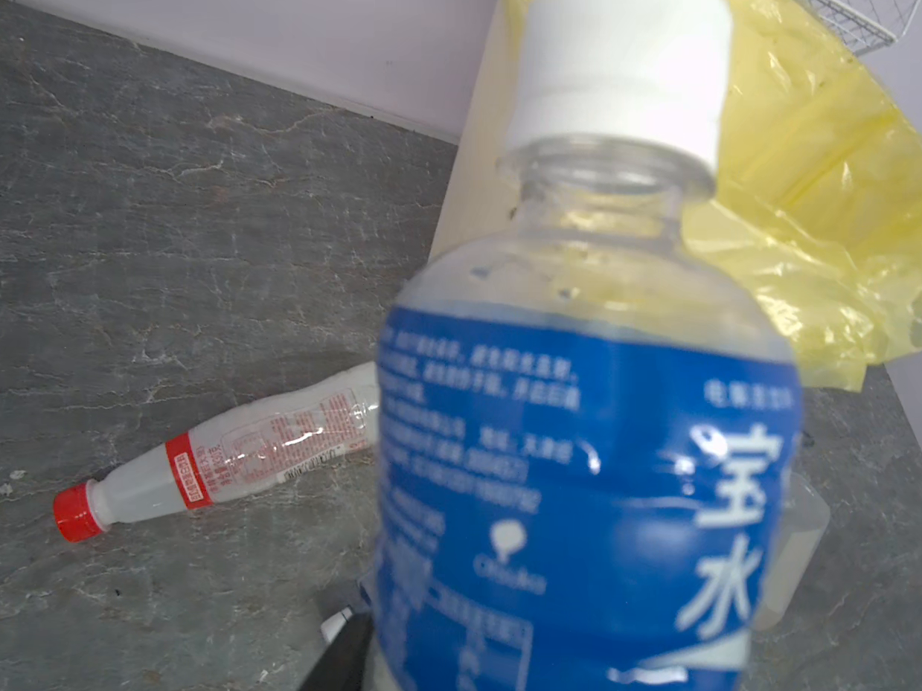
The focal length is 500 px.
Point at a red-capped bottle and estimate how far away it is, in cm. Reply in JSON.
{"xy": [211, 460], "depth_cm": 31.0}
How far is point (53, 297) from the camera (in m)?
0.364
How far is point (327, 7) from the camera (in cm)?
50.9
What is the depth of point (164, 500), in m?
0.306
